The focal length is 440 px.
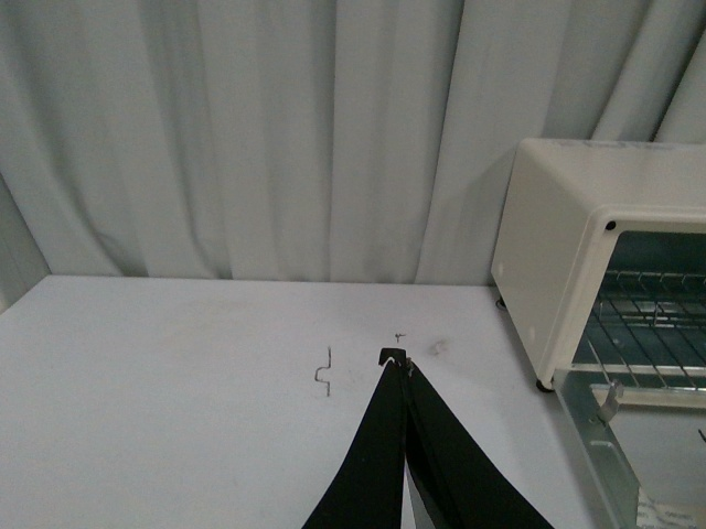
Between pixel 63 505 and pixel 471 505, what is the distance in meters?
0.384

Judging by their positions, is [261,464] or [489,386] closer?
[261,464]

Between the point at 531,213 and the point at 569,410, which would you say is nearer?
the point at 569,410

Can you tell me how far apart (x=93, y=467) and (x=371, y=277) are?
363 millimetres

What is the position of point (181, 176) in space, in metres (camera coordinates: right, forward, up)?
(-0.198, 0.507, 0.109)

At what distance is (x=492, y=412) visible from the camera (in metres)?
0.412

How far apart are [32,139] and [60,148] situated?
0.026m

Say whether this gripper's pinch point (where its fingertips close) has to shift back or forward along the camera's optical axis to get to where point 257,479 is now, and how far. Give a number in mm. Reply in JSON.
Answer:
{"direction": "forward", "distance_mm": 248}

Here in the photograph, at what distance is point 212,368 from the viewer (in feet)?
1.499

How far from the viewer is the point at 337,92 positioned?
442mm

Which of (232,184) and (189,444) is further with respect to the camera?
(232,184)

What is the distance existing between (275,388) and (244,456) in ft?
0.263

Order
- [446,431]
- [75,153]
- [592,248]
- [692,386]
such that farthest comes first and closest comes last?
[75,153]
[692,386]
[592,248]
[446,431]

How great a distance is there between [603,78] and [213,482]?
0.534 meters

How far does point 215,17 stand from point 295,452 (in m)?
0.400

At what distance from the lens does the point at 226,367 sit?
18.07 inches

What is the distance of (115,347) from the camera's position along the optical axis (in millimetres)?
480

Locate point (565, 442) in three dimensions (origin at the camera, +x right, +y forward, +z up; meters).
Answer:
(0.186, 0.381, -0.150)

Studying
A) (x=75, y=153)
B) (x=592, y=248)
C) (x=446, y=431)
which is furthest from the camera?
(x=75, y=153)

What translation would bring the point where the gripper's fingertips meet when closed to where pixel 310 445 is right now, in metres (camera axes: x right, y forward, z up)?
(-0.045, 0.279, -0.130)

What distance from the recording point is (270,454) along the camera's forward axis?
0.371 meters

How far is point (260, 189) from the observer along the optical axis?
0.506 metres

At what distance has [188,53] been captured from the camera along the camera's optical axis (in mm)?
440

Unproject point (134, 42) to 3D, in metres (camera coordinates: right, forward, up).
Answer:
(-0.211, 0.422, 0.221)

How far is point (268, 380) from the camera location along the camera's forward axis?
0.445 meters

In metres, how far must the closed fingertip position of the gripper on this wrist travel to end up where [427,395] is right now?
0.019

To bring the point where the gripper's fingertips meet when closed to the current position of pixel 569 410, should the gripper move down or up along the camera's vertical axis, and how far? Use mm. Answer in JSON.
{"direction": "down", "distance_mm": 92}
